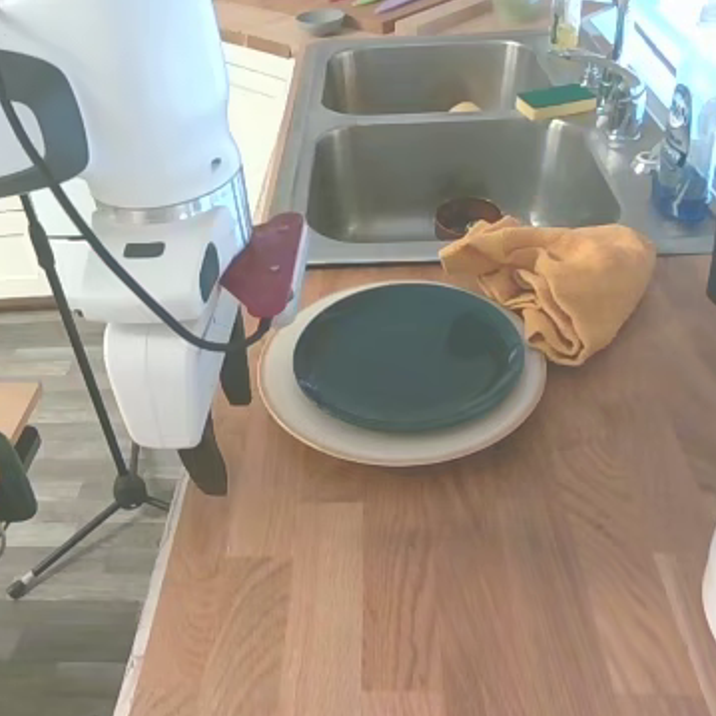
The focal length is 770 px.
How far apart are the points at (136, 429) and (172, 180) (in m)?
0.14
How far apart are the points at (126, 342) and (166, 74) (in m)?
0.14
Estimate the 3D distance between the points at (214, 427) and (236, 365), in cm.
8.8
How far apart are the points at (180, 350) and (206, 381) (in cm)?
5.8
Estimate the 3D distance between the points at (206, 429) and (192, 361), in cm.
8.5
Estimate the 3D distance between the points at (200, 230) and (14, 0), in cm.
14.2
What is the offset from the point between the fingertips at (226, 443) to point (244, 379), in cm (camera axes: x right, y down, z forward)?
1.2, -4.3, 1.9
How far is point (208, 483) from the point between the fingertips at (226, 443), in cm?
5.1
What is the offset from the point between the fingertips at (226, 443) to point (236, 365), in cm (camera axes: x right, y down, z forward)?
0.6, -5.5, 1.2
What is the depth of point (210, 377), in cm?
45.3
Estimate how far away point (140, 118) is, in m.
0.38
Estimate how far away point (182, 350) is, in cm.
39.3
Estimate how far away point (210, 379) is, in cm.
45.3
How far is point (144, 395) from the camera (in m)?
0.40
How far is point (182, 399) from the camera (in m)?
0.40
